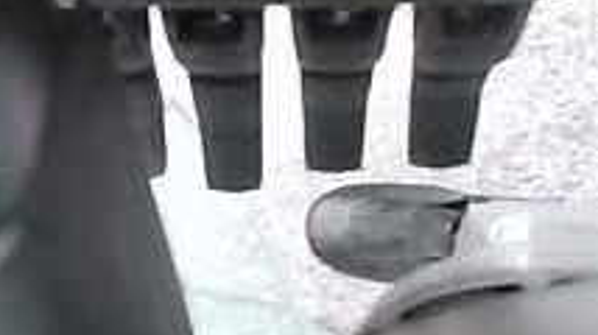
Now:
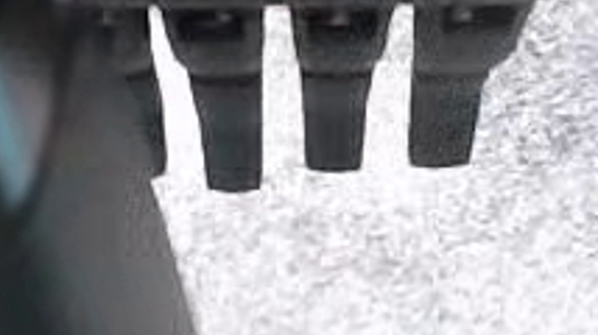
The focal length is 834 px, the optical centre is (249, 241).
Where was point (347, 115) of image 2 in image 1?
on the gripper
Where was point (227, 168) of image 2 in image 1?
on the gripper
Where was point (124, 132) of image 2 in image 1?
on the gripper
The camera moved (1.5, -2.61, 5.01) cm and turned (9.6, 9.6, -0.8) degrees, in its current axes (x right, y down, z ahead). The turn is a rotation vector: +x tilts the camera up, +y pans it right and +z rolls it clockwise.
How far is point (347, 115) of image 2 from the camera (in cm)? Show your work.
Same point in image 1: it moves with the camera, so can't triangulate
Estimated depth ≈ 14.2 cm
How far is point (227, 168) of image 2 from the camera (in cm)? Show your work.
Same point in image 1: it moves with the camera, so can't triangulate
Estimated depth ≈ 14.9 cm
